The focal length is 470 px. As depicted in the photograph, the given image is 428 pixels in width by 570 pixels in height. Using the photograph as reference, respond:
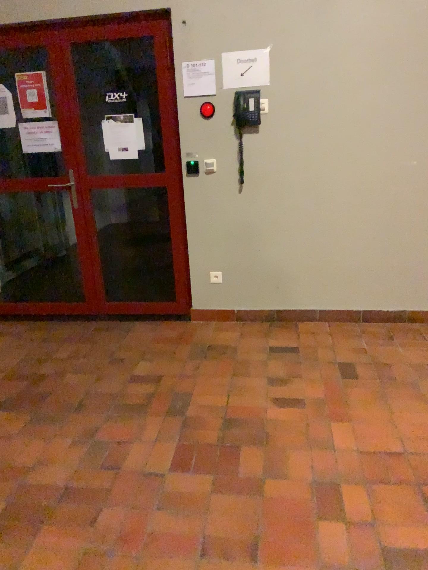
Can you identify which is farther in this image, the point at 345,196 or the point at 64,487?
the point at 345,196

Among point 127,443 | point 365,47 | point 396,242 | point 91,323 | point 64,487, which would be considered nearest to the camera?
point 64,487

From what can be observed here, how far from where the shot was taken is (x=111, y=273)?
15.2 ft

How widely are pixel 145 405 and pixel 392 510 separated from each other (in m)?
1.30

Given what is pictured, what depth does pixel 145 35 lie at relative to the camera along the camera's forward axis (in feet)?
10.1

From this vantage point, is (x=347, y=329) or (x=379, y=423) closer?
(x=379, y=423)

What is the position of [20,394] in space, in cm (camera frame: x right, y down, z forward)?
(-110, 66, 269)

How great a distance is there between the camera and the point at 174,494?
6.20 ft

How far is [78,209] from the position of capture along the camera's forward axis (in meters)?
3.56

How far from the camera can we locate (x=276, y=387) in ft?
8.61

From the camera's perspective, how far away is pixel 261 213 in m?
3.27

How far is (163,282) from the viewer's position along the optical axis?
4.43m

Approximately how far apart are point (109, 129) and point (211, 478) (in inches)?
96.6

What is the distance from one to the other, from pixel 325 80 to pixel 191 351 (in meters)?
1.92

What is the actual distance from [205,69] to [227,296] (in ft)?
5.13

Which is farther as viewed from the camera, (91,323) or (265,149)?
(91,323)

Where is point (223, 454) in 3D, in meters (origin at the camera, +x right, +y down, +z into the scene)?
(0.04, 0.78, 2.11)

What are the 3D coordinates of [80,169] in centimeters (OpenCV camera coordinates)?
(-97, -80, 345)

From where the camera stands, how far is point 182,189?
3.30m

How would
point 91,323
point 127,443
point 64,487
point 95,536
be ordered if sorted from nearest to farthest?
point 95,536
point 64,487
point 127,443
point 91,323

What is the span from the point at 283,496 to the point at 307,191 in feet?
6.53

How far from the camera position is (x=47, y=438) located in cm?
228

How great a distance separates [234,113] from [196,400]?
6.01ft
